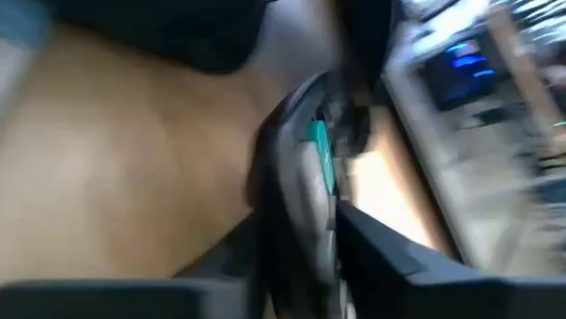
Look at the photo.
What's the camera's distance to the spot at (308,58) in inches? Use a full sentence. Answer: The camera's distance to the spot at (308,58) comes out to 10.0 inches.
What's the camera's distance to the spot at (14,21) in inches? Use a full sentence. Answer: The camera's distance to the spot at (14,21) comes out to 4.8 inches.
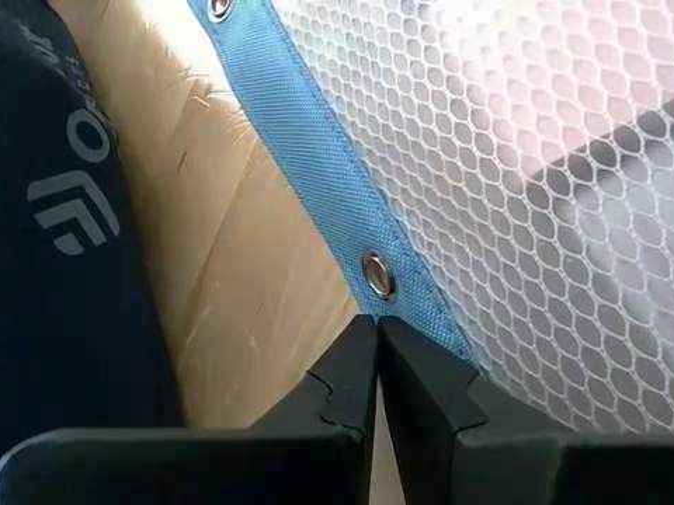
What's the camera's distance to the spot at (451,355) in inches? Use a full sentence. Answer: The camera's distance to the spot at (451,355) comes out to 3.2 inches.
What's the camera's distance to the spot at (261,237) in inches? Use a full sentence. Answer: The camera's distance to the spot at (261,237) comes out to 5.2 inches.
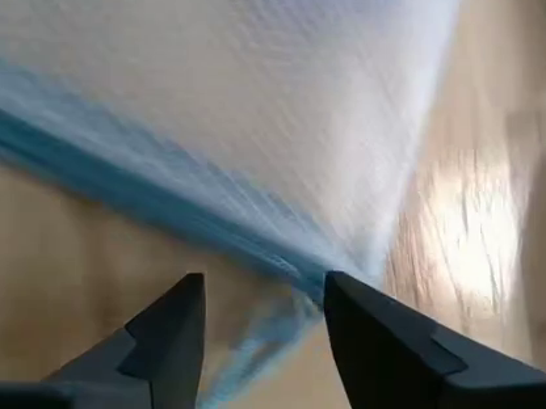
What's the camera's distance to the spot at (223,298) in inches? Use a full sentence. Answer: The camera's distance to the spot at (223,298) comes out to 4.6 inches.
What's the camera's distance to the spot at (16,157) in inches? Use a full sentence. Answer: The camera's distance to the spot at (16,157) comes out to 3.5 inches.
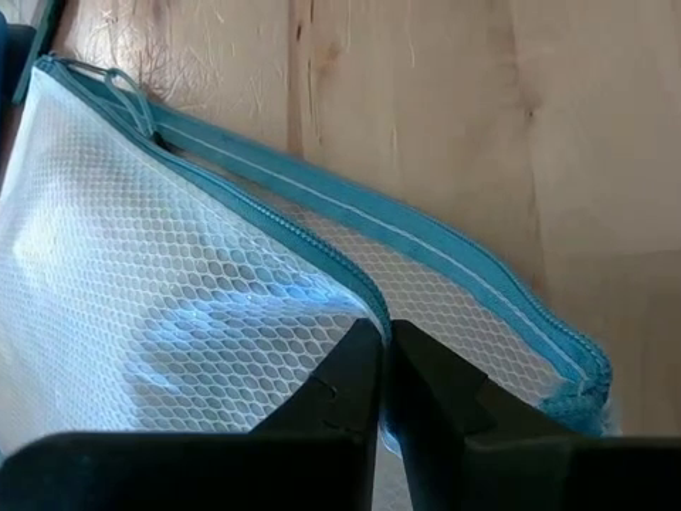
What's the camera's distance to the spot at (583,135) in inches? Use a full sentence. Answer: The camera's distance to the spot at (583,135) comes out to 5.6 inches.
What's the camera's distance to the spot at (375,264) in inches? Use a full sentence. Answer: The camera's distance to the spot at (375,264) comes out to 6.8 inches.
